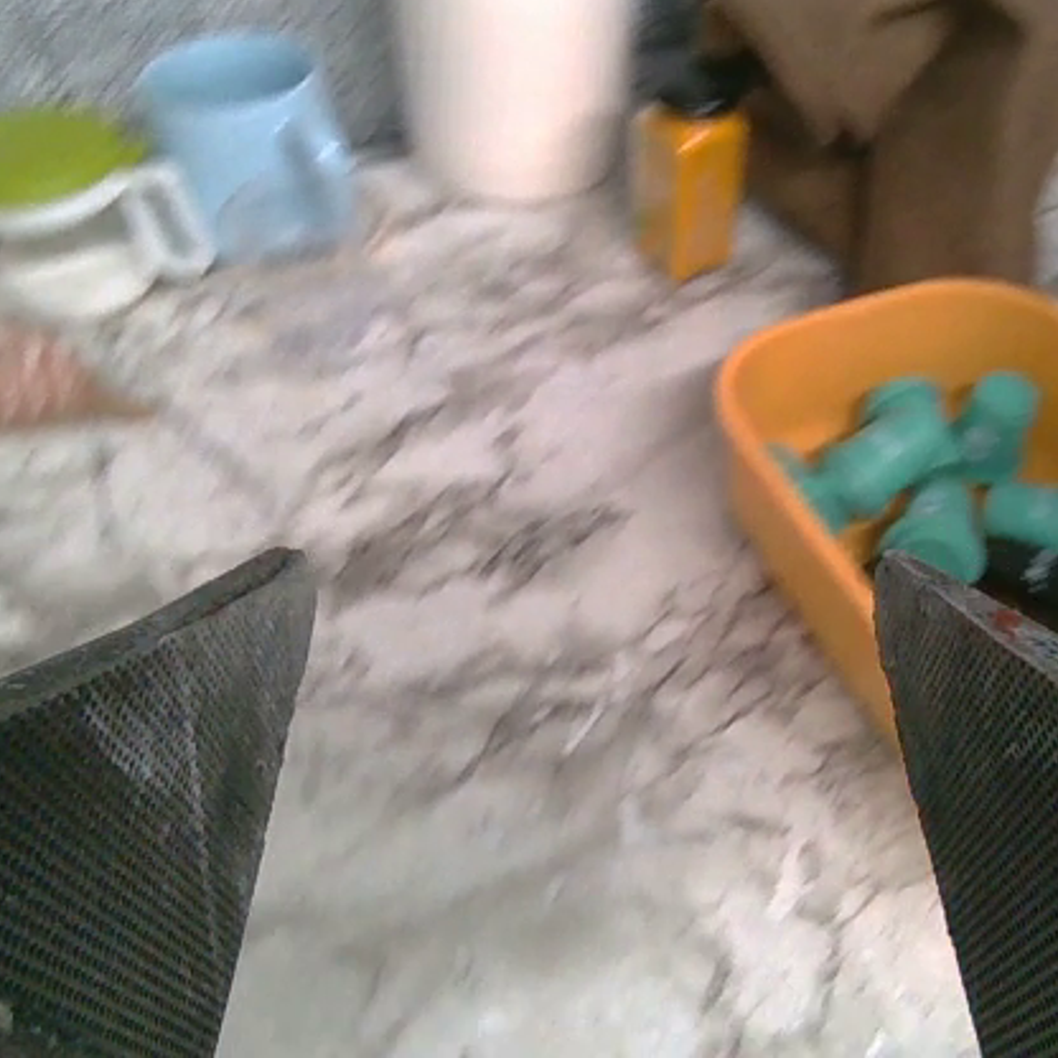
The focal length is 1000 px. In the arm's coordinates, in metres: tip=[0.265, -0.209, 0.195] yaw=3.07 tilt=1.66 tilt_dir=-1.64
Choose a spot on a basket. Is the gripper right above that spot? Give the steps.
Basket: at (980, 311)
Going straight down, the gripper lands at: (566, 985)
Error right in the image ≈ 0.170 m
Error up in the image ≈ 0.246 m
Image right, in the arm's axes = (cos(yaw), sin(yaw)) = (cos(3.07), sin(3.07)) = (-0.997, 0.072)
Image up, in the arm's axes = (-sin(yaw), cos(yaw)) = (-0.072, -0.997)
Move = error right × image right + error up × image up = 0.170 × (-0.997, 0.072) + 0.246 × (-0.072, -0.997) = (-0.187, -0.233) m
New position = tip + move = (0.265, -0.209) + (-0.187, -0.233) = (0.078, -0.442) m
Distance to move = √((-0.187)² + (-0.233)²) = 0.299 m
Lined up (within 0.02 m)? 0.299 ≥ 0.02, so no
